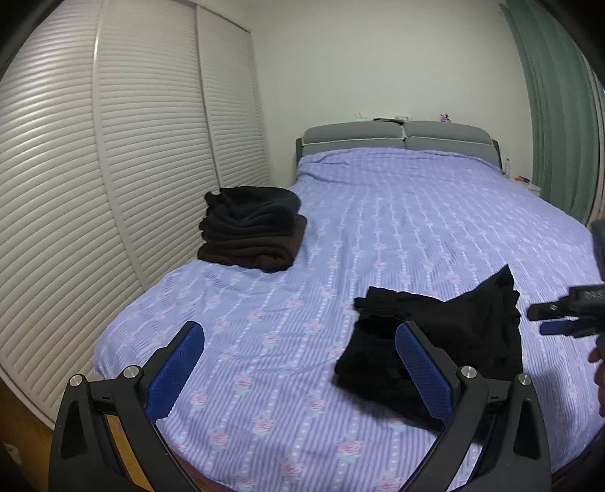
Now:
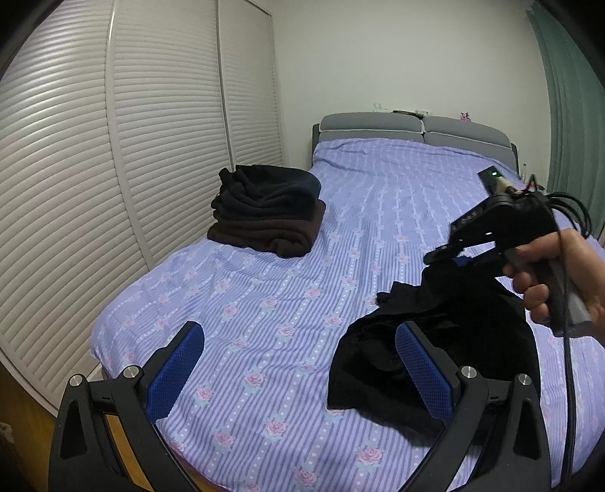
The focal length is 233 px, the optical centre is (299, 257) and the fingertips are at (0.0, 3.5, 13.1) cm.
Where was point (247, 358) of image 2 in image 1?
[237, 365]
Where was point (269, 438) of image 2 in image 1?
[257, 434]
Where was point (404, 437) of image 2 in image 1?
[381, 428]
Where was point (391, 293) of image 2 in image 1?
[368, 297]
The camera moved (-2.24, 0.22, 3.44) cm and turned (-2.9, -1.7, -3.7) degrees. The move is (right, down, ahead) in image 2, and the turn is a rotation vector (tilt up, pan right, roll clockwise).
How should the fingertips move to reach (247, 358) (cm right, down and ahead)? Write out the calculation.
Same point in image 1: (237, 365)
Lens distortion: too large to triangulate
Estimated depth ≈ 27.5 cm
Right of the camera ≈ -6.6 cm
Down from the camera ≈ 13.1 cm
From the fingertips = (right, down, depth) − fingertips = (-6.6, 13.1, 27.5) − (0.0, 3.5, 13.1) = (-6.6, 9.6, 14.4) cm
Between the fingers? no
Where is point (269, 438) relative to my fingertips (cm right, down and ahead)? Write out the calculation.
Same point in image 1: (257, 434)
Lens distortion: large, but it has little effect on this depth
With the camera's turn undone = (257, 434) rotated by (2.9, 1.7, 3.7) degrees = (255, 413)
Shift in y = 413 − 438 = -25 px
Pixels from centre = 413 − 257 = 156 px
Depth = (focal length × move down − pixels from centre × move ahead) ÷ shift = (233 × 0.22 − 156 × 3.44) ÷ (-25) = (51.26 − 536.64) ÷ (-25) = -485.38 ÷ (-25) = 19.4 cm
Right of the camera ≈ -3.3 cm
Down from the camera ≈ 19.6 cm
From the fingertips = (right, down, depth) − fingertips = (-3.3, 19.6, 19.4) − (0.0, 3.5, 13.1) = (-3.3, 16.1, 6.3) cm
Between the fingers? no
